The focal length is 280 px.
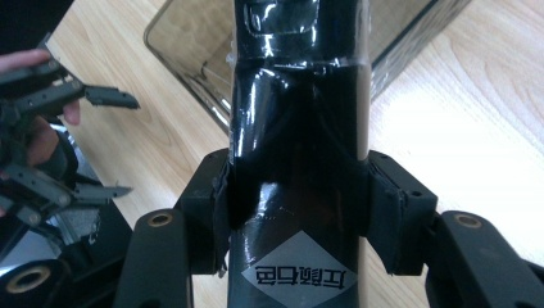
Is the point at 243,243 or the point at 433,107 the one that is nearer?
the point at 243,243

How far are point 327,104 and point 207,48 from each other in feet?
0.755

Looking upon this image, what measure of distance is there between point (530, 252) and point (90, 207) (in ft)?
1.091

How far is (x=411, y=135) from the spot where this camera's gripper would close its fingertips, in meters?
0.145

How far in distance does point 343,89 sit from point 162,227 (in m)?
0.056

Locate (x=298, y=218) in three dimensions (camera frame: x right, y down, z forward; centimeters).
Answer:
(0.7, 1.8, 7.7)

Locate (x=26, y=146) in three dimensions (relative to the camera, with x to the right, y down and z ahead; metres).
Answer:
(-0.195, -0.005, 0.220)

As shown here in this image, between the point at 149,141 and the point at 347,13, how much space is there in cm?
28.3

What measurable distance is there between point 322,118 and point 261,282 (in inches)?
1.94

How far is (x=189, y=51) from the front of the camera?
257 mm

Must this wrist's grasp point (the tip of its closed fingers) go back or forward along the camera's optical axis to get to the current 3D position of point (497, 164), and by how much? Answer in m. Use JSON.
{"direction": "forward", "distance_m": 0.082}

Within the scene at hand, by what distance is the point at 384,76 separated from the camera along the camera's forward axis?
0.610 feet

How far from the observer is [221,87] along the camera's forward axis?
0.277m

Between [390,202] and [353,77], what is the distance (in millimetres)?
35

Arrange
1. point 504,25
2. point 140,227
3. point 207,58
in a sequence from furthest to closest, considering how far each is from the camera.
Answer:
point 207,58
point 504,25
point 140,227

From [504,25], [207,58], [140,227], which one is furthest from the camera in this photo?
[207,58]

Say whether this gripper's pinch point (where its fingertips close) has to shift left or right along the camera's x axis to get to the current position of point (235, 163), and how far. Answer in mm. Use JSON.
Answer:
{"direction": "left", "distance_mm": 19}

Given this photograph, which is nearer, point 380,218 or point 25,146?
point 380,218

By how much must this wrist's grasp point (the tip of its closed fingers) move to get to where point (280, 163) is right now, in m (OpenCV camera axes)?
(-0.006, -0.004, -0.036)

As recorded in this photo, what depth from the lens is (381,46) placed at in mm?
228

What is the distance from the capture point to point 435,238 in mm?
67

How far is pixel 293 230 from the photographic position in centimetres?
7.7

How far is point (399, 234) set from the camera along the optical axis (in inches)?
2.83

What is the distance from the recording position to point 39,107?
21.0cm

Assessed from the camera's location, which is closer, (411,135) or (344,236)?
(344,236)

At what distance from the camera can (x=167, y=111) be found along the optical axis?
0.301 meters

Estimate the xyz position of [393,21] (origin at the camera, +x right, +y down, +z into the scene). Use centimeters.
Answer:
(9.9, -10.8, 22.6)
